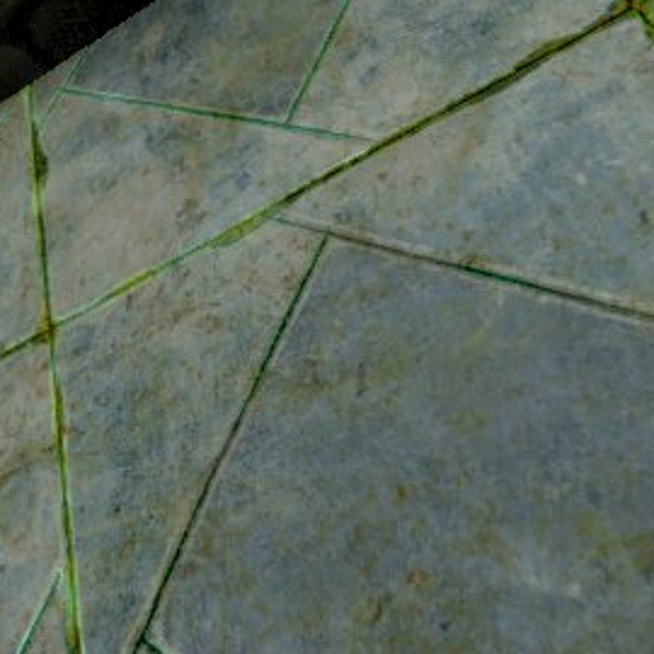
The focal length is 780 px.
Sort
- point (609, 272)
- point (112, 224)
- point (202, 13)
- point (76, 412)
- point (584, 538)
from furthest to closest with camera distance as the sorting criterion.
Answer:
point (202, 13) → point (112, 224) → point (76, 412) → point (609, 272) → point (584, 538)

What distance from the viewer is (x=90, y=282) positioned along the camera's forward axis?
4.99 ft

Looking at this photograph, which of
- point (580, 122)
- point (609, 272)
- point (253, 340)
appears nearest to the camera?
point (609, 272)

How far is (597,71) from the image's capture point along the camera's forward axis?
48.5 inches

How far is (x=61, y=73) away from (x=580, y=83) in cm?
125

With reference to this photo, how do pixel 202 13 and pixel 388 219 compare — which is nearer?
pixel 388 219

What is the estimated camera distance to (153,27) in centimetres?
174

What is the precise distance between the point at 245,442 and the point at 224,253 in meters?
0.35

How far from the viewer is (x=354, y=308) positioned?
1261 mm

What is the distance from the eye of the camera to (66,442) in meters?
1.40

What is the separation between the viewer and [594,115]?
1.21 metres

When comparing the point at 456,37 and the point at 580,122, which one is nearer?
the point at 580,122

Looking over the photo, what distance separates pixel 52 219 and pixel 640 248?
1.16m

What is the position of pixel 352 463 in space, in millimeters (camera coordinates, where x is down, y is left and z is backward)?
(183, -29, -1178)

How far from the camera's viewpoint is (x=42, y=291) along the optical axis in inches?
61.7

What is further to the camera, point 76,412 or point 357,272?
point 76,412

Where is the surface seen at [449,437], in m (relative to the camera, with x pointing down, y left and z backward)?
(0.14, -0.16, -1.14)

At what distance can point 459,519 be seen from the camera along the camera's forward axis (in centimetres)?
110

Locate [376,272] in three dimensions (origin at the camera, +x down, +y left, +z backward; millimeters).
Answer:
(-97, -75, -1268)

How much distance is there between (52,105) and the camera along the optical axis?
1794 millimetres

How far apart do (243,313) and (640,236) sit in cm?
63

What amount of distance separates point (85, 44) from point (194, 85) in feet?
1.43

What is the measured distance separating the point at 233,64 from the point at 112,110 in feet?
1.06
